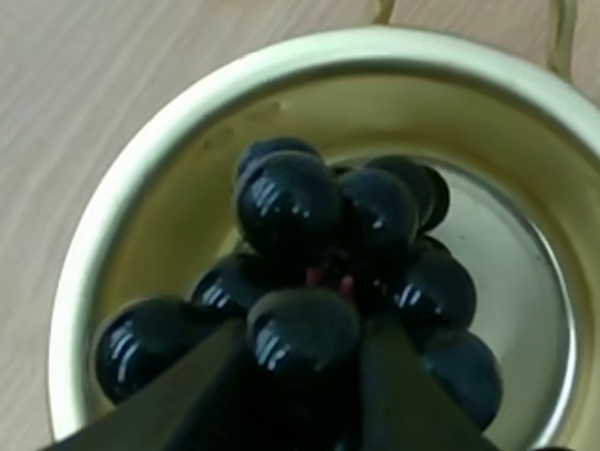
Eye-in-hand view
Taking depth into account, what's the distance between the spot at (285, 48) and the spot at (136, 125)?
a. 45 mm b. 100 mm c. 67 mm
b.
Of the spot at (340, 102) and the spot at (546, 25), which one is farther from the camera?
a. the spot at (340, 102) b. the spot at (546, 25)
b.
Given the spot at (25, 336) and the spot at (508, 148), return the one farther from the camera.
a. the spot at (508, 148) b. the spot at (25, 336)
b.
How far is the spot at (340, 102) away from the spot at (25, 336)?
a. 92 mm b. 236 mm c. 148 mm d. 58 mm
c.
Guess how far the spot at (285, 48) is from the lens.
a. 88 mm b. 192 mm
b.
